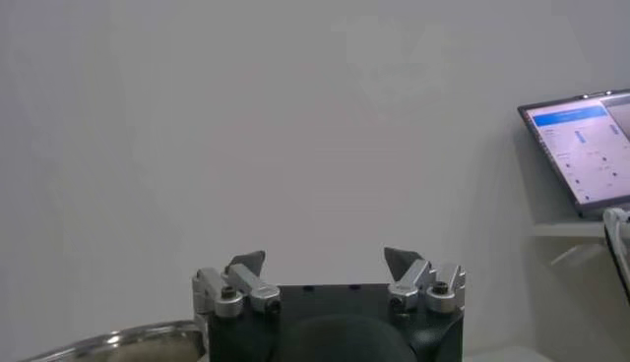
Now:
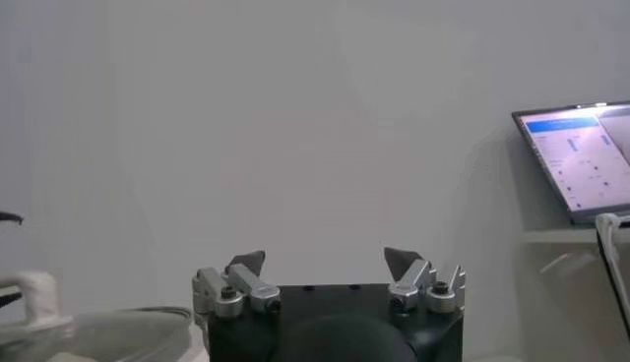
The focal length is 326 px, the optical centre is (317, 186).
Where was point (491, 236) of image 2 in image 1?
[500, 230]
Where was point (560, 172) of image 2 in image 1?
[568, 165]
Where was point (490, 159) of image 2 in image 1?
[497, 154]
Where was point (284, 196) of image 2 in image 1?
[295, 200]
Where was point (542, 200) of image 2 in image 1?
[551, 192]
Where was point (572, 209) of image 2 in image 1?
[580, 201]
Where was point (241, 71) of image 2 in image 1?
[247, 80]
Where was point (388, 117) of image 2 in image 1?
[393, 118]
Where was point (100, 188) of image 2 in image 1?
[119, 202]
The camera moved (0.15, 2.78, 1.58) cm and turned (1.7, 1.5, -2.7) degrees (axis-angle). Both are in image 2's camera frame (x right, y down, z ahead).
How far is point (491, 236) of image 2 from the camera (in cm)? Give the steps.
Same point in image 1: (500, 230)
Lens distortion: small
Without the rotation = (500, 230) rotated by (-1.7, -1.5, 2.7) degrees = (487, 248)
Disparity in y = 248 - 236 = 12 px
Pixels from centre = 248 - 186 = 62 px
Depth = (focal length * move down - pixels from centre * move ahead) / disparity = (326 * 2.78 - 62 * 1.58) / 12 = (906.28 - 97.96) / 12 = 808.32 / 12 = 67.4 cm
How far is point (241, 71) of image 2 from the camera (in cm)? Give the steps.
Same point in image 1: (247, 80)
Lens distortion: small
Without the rotation = (247, 80) rotated by (-1.7, -1.5, 2.7) degrees = (244, 87)
Disparity in y = 87 - 71 = 16 px
Pixels from centre = 87 - 186 = -99 px
Depth = (focal length * move down - pixels from centre * move ahead) / disparity = (326 * 2.78 - (-99) * 1.58) / 16 = (906.28 - (-156.42)) / 16 = 1062.7 / 16 = 66.4 cm
